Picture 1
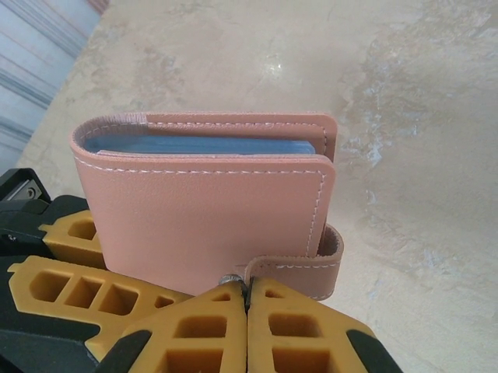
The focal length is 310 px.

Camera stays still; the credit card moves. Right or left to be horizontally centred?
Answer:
right
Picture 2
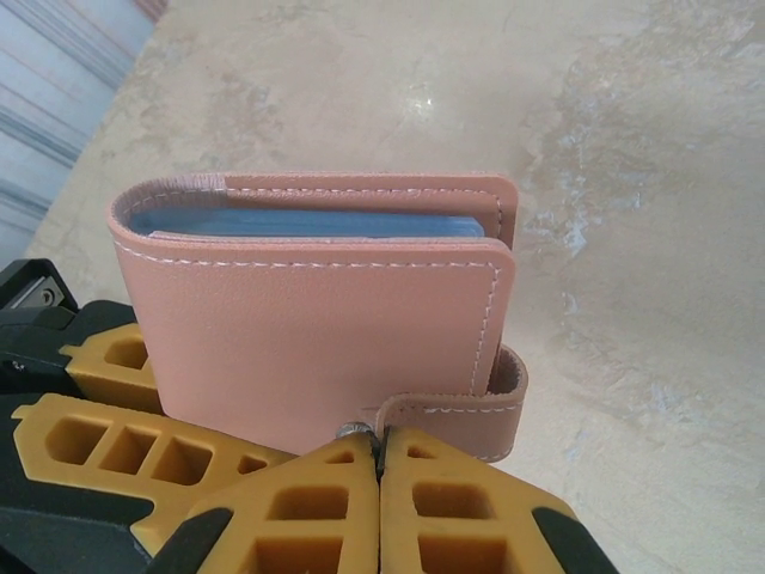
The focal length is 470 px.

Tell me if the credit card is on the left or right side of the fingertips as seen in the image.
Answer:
left
